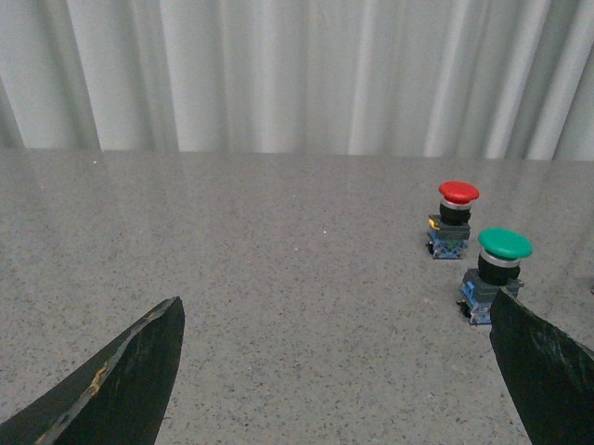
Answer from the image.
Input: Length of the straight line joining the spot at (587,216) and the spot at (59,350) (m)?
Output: roughly 0.605 metres
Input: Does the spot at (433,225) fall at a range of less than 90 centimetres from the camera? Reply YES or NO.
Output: YES
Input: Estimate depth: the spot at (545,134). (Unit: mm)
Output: roughly 662 millimetres
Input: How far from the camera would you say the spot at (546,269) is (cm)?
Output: roughly 37.8 centimetres
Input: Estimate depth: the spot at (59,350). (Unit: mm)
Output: roughly 276 millimetres
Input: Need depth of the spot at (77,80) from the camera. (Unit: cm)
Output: roughly 65.6 centimetres
